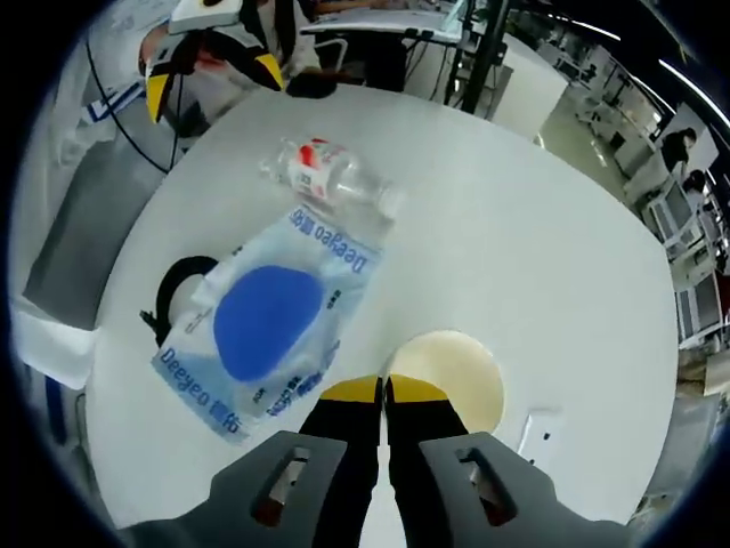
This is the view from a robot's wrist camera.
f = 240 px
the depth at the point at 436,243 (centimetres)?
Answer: I'd say 24.0 cm.
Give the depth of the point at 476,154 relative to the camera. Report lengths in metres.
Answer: Around 0.309 m.
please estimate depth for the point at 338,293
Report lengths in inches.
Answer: Maybe 8.0 in.
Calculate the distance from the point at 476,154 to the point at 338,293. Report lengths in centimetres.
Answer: Straight line: 28.1 cm.
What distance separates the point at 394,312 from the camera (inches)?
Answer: Looks like 8.2 in.
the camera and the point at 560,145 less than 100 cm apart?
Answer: Nope
